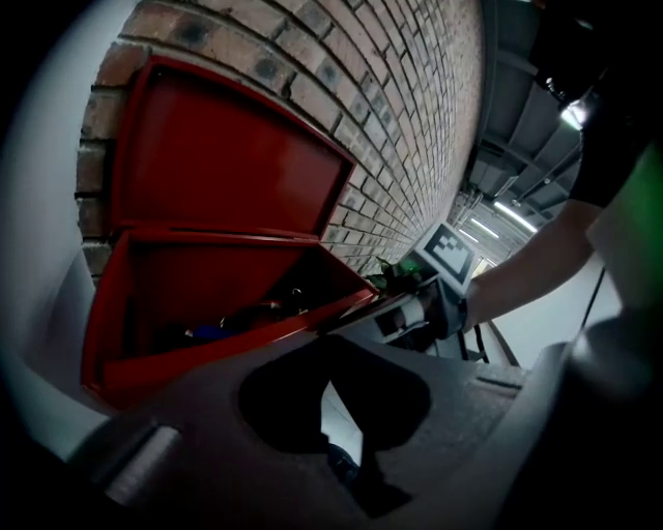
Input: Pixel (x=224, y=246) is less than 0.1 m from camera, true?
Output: No
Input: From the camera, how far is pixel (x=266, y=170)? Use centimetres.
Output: 19.6 cm, roughly.
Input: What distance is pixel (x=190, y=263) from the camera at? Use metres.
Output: It's about 0.173 m away.
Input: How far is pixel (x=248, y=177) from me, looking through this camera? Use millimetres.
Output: 184 mm.
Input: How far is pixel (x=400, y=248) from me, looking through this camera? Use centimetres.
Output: It's roughly 138.8 cm from the lens.
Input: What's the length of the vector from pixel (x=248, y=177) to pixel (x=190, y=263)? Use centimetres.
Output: approx 14.4 cm
